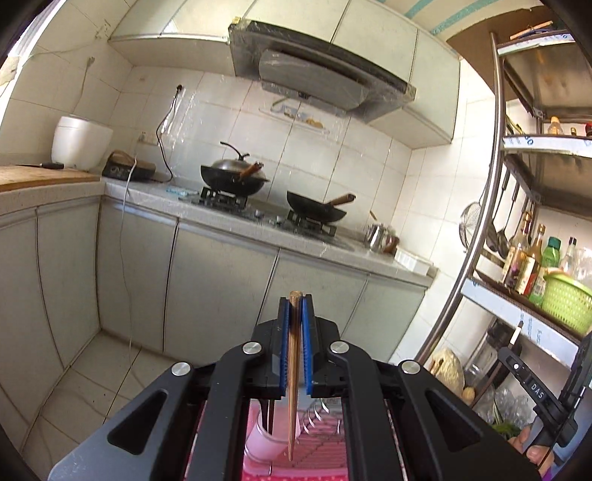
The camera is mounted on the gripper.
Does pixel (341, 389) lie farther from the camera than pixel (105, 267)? Nope.
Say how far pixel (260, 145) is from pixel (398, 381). Approx. 136.0 cm.
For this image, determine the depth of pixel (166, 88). Approx. 104.4 cm.
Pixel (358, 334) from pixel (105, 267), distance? Approx. 118.3 cm.
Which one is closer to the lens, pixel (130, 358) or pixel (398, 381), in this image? Pixel (398, 381).
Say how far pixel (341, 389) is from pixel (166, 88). Approx. 163.0 cm.
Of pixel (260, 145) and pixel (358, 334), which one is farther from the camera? Pixel (260, 145).
